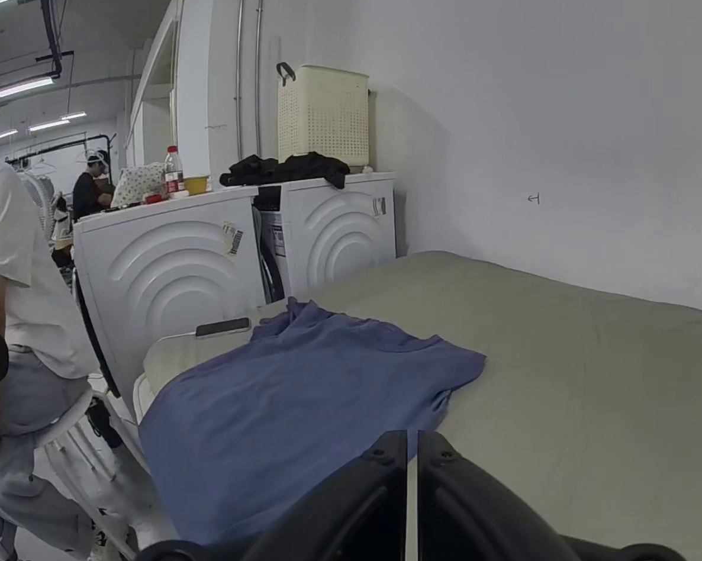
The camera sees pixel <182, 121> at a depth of 80.8 in.
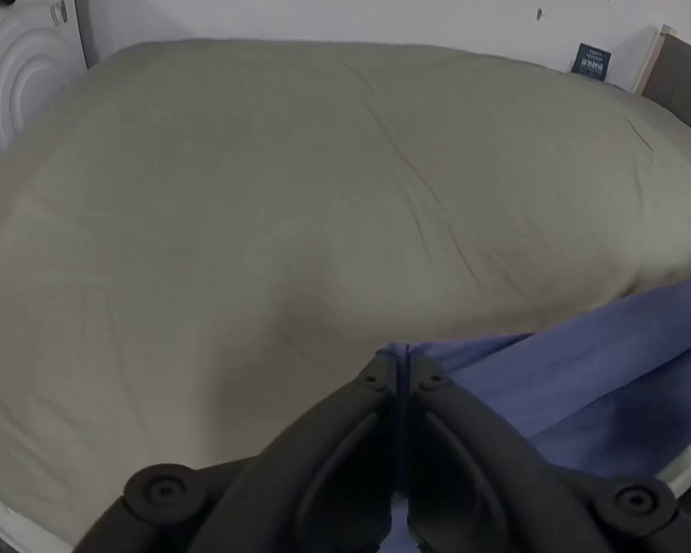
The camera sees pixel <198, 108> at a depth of 20.0 in.
